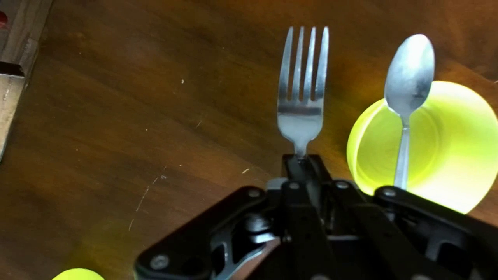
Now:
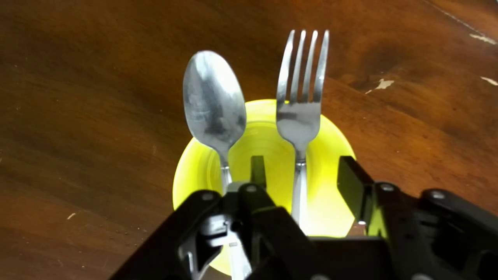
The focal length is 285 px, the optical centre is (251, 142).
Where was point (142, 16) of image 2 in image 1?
[323, 11]
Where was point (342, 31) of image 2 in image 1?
[482, 28]
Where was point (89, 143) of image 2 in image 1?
[268, 112]
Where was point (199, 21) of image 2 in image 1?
[366, 16]
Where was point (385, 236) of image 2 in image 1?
on the gripper
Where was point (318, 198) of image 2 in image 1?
[444, 170]
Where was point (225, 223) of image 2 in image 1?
moved
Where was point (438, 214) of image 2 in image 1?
on the gripper
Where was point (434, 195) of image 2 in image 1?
on the gripper
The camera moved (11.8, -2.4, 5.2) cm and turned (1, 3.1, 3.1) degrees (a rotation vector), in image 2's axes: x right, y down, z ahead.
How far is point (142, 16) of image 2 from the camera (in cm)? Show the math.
In image 1: (323, 11)
Lens distortion: small
With the camera's turn undone = (323, 11) rotated by (-1, -3.1, -3.1) degrees = (299, 15)
Shift in x = 299 - 142 = 157 px
Pixels from centre = 299 - 251 = 48 px
Depth = (focal length * move right - pixels from centre * move ahead) / shift = (285 * 11.8 - 48 * 5.2) / 157 = (3363 - 249.6) / 157 = 3113.4 / 157 = 19.8 cm
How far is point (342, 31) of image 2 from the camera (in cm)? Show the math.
In image 1: (482, 28)
Lens distortion: small
With the camera's turn undone = (482, 28) rotated by (-1, -3.1, -3.1) degrees = (450, 27)
Shift in x = 450 - 342 = 108 px
Pixels from centre = 450 - 251 = 199 px
Depth = (focal length * move right - pixels from centre * move ahead) / shift = (285 * 11.8 - 199 * 5.2) / 108 = (3363 - 1034.8) / 108 = 2328.2 / 108 = 21.6 cm
